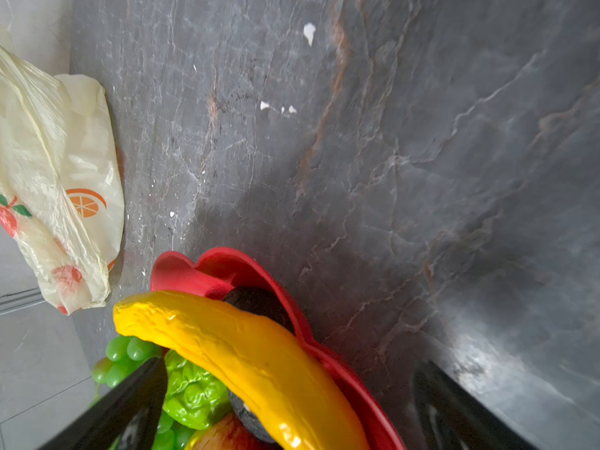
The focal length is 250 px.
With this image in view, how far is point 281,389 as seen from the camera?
96mm

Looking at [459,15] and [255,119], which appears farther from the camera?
[255,119]

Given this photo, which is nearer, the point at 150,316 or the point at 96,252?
the point at 150,316

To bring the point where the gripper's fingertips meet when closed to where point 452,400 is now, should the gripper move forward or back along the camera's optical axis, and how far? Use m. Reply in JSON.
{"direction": "back", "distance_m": 0.022}

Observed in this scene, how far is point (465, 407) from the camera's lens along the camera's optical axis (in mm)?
68

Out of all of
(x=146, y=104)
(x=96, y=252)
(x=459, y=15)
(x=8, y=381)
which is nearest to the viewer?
(x=459, y=15)

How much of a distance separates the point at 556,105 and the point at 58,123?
388 mm

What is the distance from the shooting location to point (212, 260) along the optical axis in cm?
15.1

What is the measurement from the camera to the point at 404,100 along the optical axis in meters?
0.121

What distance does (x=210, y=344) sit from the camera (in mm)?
111

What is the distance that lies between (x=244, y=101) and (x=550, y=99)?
0.528 feet

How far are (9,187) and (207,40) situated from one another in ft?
0.806

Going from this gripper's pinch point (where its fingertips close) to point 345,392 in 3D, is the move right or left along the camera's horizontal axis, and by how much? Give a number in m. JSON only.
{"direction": "right", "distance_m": 0.024}

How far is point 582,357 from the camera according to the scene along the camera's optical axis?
10.0 centimetres

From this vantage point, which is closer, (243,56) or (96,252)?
(243,56)

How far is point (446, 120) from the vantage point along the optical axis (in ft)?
0.370

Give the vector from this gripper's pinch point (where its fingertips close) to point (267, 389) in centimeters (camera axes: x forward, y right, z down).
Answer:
(0.3, -0.8, 0.9)

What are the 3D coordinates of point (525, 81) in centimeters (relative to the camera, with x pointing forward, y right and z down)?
(9.7, 8.3, -5.0)

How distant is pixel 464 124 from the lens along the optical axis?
4.31 inches

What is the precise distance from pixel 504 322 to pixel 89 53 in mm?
507

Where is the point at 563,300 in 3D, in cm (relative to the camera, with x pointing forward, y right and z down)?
(10.0, 10.0, 2.7)

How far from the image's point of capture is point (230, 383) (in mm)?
107

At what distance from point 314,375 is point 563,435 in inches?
4.07

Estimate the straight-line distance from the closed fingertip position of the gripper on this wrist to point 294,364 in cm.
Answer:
1.1

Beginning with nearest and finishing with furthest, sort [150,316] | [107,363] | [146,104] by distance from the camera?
[150,316], [107,363], [146,104]

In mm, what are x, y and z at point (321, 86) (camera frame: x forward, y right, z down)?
(144, 12, -74)

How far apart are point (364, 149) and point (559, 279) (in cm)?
9.3
